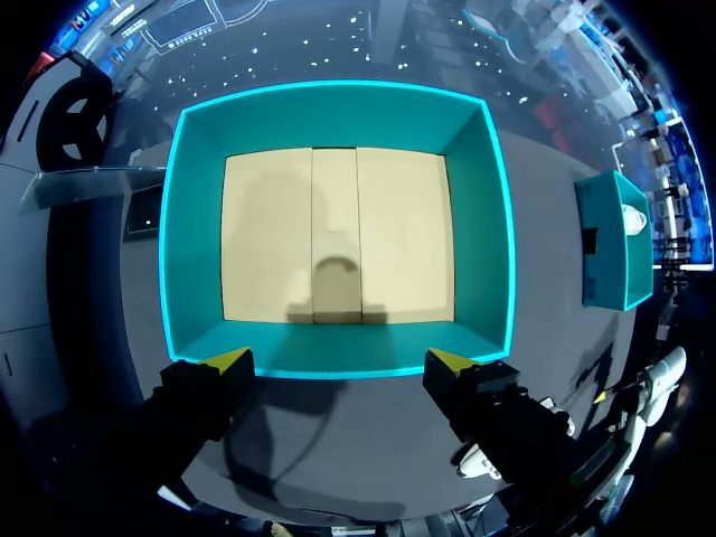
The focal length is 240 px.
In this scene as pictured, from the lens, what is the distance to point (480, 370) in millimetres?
71

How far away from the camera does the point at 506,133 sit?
0.34m

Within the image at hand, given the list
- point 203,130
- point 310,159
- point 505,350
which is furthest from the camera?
point 310,159

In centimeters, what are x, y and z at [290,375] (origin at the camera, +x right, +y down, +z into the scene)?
(-5.3, 9.9, 19.6)

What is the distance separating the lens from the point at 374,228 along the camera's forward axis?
1.088 feet

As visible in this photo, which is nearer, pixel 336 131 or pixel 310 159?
pixel 336 131

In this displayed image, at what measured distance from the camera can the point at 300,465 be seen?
0.34 metres

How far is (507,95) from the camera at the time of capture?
0.34 m

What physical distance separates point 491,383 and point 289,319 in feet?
0.99

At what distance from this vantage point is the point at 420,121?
25.5 centimetres

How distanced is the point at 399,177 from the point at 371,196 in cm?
5.4

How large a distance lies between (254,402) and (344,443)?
176mm

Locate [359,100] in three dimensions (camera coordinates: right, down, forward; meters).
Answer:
(0.013, -0.189, 0.221)

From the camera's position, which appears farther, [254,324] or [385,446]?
[385,446]

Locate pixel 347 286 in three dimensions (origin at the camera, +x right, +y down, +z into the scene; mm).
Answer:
(-1, 28, 331)

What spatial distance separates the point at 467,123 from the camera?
24.1 centimetres

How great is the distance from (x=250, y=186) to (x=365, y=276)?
0.725ft

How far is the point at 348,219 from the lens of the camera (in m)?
0.33

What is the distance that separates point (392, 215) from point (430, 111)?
0.518ft

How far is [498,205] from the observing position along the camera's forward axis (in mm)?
214

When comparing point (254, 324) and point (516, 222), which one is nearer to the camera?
point (254, 324)

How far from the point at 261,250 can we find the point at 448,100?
317 mm

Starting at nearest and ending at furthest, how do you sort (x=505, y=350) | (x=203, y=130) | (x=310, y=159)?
1. (x=505, y=350)
2. (x=203, y=130)
3. (x=310, y=159)
